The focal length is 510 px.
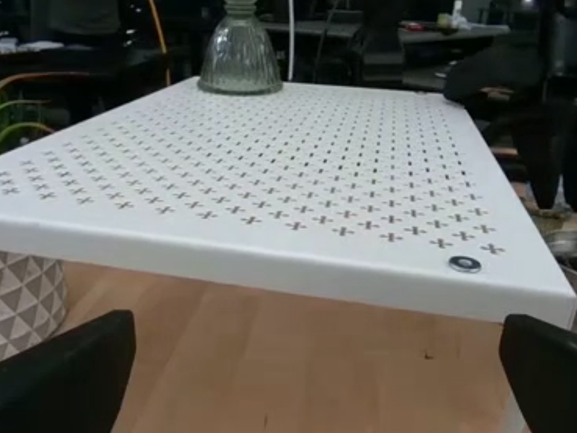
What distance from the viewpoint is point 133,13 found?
2740 mm

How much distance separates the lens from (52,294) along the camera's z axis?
32.8 centimetres

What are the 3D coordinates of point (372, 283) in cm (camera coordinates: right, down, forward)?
(2.4, 2.0, 14.8)

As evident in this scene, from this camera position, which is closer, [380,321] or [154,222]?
[154,222]

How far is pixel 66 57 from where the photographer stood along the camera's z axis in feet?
7.551

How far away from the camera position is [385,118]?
1.069 ft

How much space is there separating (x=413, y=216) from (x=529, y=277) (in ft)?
0.151

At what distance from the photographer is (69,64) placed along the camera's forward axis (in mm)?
2199

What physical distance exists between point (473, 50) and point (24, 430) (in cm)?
149.1

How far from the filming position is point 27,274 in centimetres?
29.7

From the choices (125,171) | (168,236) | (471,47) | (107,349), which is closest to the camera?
(107,349)

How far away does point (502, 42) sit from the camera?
0.373m

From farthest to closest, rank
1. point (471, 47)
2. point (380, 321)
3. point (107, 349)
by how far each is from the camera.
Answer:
1. point (471, 47)
2. point (380, 321)
3. point (107, 349)

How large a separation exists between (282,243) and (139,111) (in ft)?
0.643

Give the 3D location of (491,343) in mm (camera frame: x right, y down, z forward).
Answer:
(150, 94, 374)

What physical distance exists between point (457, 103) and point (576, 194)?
114 mm

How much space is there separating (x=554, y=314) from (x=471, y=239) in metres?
0.036

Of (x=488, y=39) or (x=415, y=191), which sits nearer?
(x=415, y=191)

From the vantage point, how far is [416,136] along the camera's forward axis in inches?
11.12

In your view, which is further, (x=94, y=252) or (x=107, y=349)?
(x=94, y=252)

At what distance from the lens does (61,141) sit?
24.9 centimetres

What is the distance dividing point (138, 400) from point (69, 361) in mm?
247

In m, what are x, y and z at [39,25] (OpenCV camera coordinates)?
(-1.331, -1.018, 2.697)
